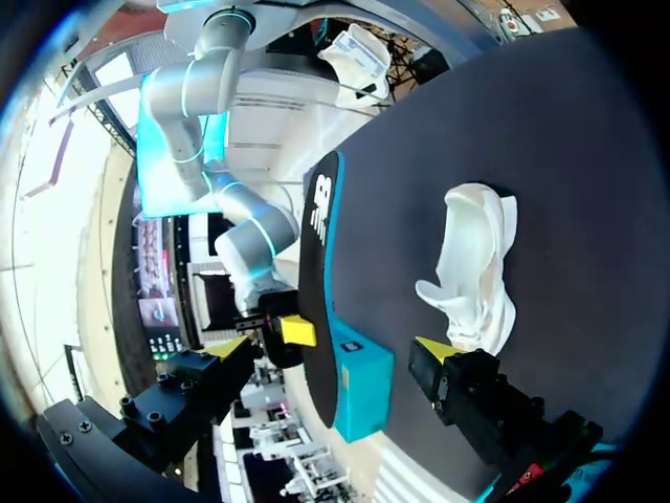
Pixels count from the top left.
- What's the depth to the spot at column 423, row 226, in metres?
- Maybe 0.428 metres.
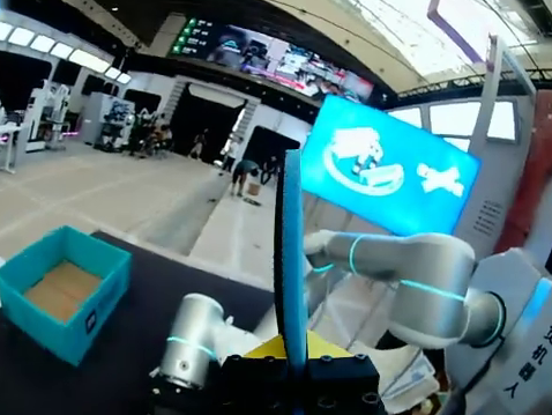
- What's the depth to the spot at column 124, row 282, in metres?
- Maybe 0.637 metres.
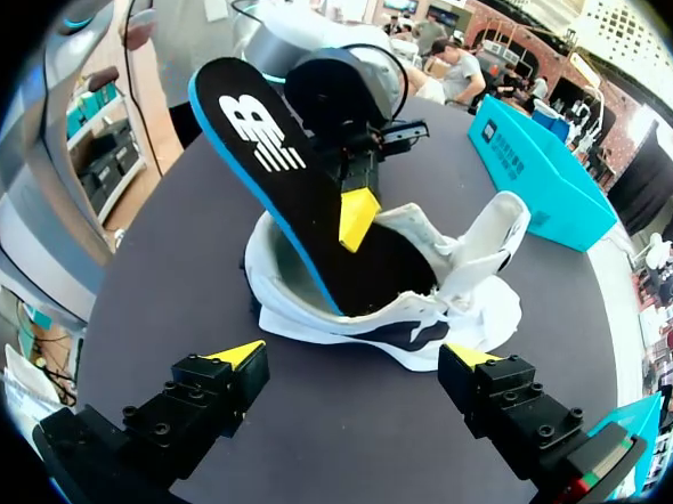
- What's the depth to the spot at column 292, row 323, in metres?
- Maybe 0.216 metres.
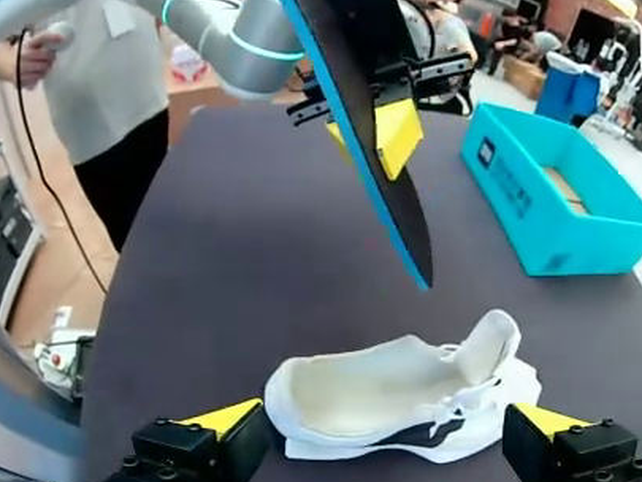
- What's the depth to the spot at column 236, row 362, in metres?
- Maybe 0.356 metres.
